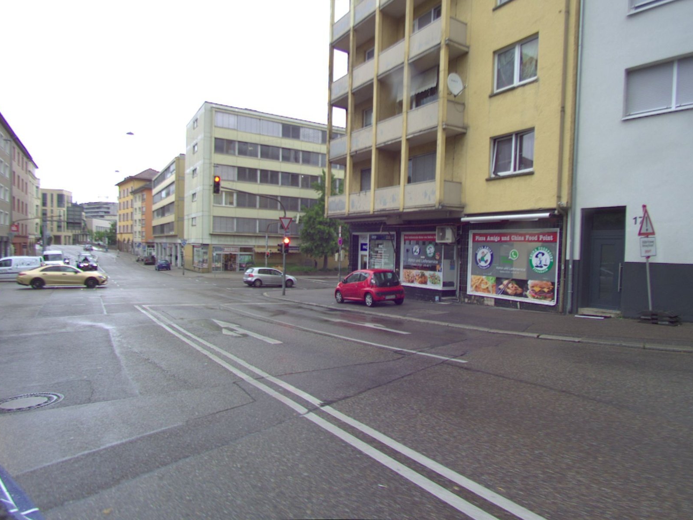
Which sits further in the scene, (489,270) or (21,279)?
(21,279)

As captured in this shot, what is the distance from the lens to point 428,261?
61.7ft

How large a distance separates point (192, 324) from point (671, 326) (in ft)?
39.9

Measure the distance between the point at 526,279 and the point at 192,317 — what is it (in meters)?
11.1

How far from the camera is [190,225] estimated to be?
2188 inches

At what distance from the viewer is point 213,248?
5090cm

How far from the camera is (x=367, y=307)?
17.3m

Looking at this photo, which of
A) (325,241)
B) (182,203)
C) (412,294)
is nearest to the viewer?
(412,294)

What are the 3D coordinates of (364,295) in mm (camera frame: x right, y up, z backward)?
(731, -1382, -17241)

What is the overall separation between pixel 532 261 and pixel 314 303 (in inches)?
380

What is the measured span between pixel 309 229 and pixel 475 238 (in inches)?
1394

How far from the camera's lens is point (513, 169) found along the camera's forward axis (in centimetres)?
1489

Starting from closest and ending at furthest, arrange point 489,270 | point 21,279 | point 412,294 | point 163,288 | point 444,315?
point 444,315 → point 489,270 → point 412,294 → point 21,279 → point 163,288

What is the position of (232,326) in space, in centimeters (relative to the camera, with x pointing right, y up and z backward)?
(-302, -172, -1138)

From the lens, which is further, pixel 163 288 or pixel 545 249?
pixel 163 288

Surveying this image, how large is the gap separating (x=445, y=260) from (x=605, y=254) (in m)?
9.07

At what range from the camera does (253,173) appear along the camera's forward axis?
52.6 meters

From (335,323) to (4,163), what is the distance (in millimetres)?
53329

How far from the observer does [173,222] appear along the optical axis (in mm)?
63945

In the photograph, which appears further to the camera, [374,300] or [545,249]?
[374,300]

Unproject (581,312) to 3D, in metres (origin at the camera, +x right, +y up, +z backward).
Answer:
(7.02, -1.52, -13.11)

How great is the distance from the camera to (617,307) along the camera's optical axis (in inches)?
496

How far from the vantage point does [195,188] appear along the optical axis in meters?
53.1
